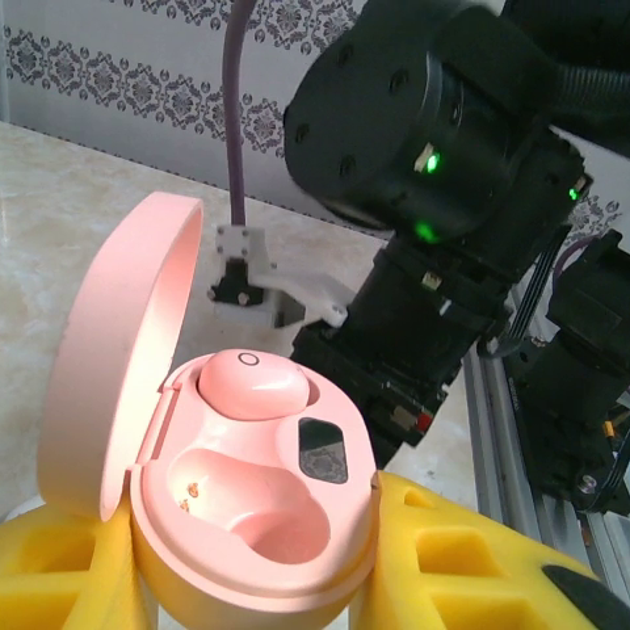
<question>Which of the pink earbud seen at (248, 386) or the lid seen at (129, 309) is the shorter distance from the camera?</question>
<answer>lid</answer>
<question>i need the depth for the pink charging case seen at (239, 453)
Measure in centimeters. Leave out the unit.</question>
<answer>8.5</answer>
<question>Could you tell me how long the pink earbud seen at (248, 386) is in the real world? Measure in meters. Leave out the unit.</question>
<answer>0.021</answer>
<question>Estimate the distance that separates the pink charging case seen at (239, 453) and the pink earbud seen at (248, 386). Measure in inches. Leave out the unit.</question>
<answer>0.5</answer>
